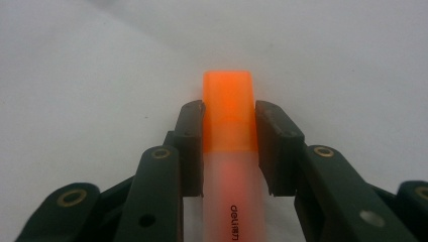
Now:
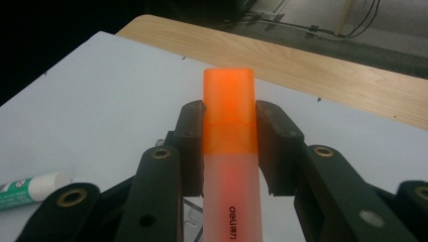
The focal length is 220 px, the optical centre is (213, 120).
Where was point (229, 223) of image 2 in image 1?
moved
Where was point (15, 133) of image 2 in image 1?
out of view
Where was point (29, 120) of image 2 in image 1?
out of view
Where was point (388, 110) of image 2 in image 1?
out of view
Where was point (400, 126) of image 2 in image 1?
out of view
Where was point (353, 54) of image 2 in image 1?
out of view
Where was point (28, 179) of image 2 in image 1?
out of view
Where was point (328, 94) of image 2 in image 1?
out of view
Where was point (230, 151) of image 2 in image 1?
moved
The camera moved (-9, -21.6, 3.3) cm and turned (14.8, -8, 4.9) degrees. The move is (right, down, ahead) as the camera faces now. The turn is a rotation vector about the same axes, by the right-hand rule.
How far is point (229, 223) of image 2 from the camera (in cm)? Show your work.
In image 1: it moved, so can't triangulate
Estimated depth ≈ 8.1 cm
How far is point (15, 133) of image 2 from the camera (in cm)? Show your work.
In image 1: out of view, so can't triangulate
Estimated depth ≈ 29.3 cm
